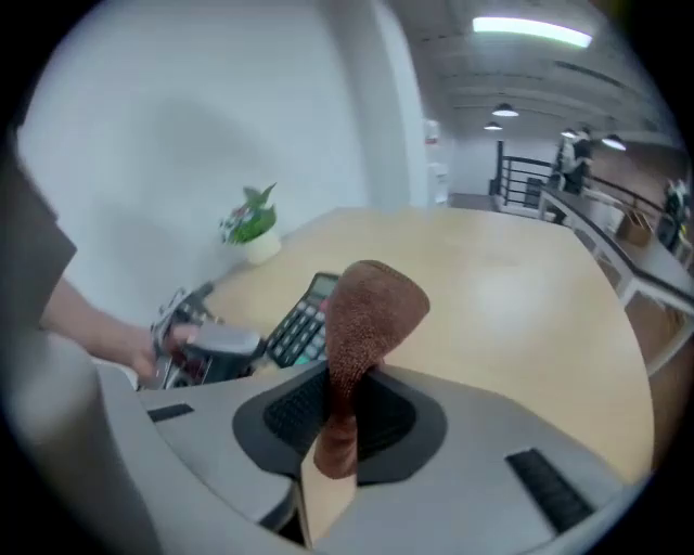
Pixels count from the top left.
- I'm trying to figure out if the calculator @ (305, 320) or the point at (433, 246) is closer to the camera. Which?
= calculator @ (305, 320)
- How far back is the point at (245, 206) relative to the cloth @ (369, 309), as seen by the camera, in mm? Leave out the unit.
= 317
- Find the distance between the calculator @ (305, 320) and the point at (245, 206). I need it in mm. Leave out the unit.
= 410
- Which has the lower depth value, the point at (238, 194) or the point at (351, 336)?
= point at (351, 336)
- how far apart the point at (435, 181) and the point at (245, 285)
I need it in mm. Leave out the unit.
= 1930
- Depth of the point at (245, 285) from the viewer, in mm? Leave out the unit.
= 404
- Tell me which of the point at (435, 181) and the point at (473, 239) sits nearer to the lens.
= point at (473, 239)
